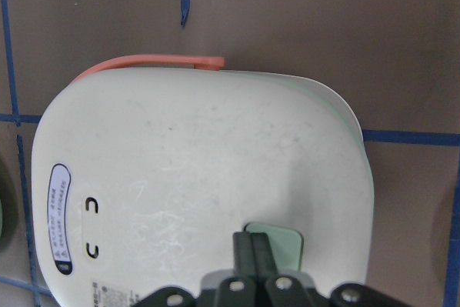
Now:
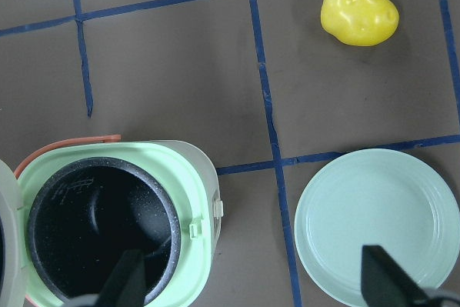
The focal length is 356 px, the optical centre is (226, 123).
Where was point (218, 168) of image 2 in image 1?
[365, 131]
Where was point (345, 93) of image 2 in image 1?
out of view
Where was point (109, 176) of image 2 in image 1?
hidden
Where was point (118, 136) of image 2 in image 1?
[220, 60]
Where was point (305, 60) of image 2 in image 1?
out of view
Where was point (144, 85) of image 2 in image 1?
out of view
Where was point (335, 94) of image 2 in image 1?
out of view
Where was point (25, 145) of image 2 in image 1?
[101, 54]
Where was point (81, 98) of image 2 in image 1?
out of view
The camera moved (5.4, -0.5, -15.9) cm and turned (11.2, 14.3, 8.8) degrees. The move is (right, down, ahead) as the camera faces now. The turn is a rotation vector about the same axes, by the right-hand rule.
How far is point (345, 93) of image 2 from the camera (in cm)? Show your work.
Match in image 1: out of view, so can't triangulate
Estimated depth ≈ 46.4 cm
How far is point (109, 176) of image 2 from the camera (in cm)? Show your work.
Match in image 1: hidden, so can't triangulate
Estimated depth ≈ 40.7 cm
